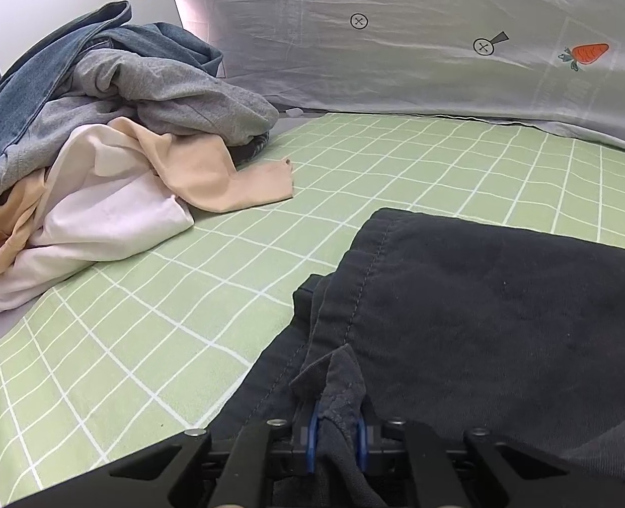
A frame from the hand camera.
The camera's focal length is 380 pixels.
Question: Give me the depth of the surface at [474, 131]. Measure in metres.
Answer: 0.431 m

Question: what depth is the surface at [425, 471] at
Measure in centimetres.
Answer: 6.7 cm

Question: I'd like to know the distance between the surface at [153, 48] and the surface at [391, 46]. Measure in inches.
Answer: 13.0 in

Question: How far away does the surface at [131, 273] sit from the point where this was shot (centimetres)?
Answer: 31.0 cm

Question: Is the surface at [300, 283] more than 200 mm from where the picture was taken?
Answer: yes

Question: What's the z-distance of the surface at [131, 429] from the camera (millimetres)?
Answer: 174 mm

